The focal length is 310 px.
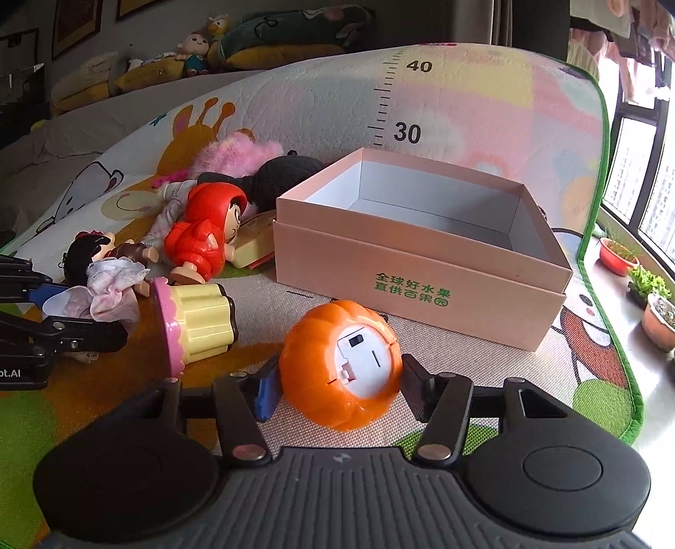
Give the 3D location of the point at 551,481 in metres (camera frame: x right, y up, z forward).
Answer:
(0.039, -0.036, 0.040)

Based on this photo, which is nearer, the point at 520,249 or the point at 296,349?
the point at 296,349

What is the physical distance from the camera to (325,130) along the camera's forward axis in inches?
14.07

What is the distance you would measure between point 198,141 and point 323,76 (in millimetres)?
210

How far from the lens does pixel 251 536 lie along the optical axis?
34 mm

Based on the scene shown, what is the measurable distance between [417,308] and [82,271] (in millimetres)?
248

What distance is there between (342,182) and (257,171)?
0.086m

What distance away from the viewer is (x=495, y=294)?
6.91 inches

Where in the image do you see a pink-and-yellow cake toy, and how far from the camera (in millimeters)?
[198, 325], 147 millimeters

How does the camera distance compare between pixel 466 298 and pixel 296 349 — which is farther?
pixel 466 298

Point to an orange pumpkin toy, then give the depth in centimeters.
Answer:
(341,362), 11.3 centimeters

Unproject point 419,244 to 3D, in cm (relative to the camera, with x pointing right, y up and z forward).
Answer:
(4.5, 2.4, 17.8)

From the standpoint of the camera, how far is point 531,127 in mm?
286

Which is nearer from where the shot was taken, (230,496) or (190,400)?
(230,496)

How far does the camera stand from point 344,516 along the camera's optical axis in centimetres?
4.0

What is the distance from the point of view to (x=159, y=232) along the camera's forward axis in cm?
24.9

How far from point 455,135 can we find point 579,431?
1.131 ft

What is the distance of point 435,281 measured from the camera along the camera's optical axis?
0.185m

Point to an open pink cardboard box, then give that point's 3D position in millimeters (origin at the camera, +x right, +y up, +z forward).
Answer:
(422, 270), at (48, 9, 185)

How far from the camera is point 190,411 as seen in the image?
3.22 inches
